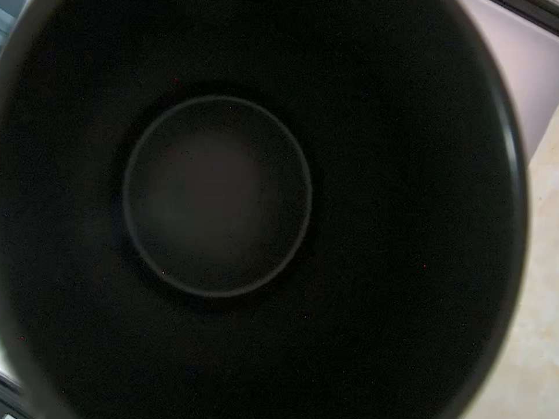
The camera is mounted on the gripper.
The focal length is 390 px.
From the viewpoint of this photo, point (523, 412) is 18 inches away.
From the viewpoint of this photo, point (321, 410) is 3 inches away.
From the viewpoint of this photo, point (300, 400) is 3 inches away.
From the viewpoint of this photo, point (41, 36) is 2 inches away.
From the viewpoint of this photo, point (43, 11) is 2 inches away.
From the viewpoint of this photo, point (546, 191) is 23 inches away.
